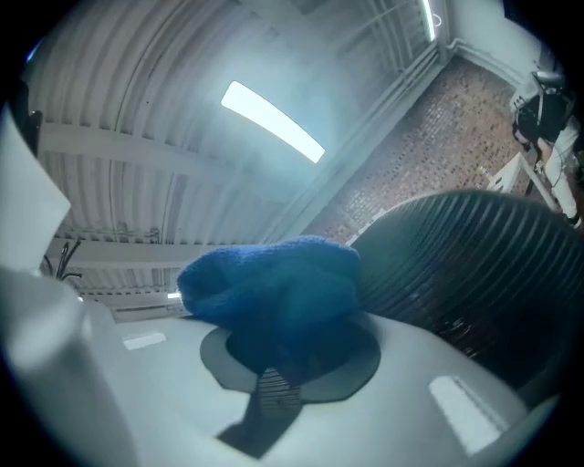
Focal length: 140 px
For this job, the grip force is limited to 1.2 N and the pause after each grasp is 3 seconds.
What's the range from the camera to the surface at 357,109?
roughly 140 cm
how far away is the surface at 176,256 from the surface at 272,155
roughly 220 cm
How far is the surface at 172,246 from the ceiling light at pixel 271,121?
roughly 240 cm
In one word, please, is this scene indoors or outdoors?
Indoors
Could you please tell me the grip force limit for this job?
1.2 N
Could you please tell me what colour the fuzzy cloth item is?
The fuzzy cloth item is blue.
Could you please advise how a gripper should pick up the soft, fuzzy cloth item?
Pinch a raised fold gently but firmly, then lift slowly so the fabric doesn't slip or snag.
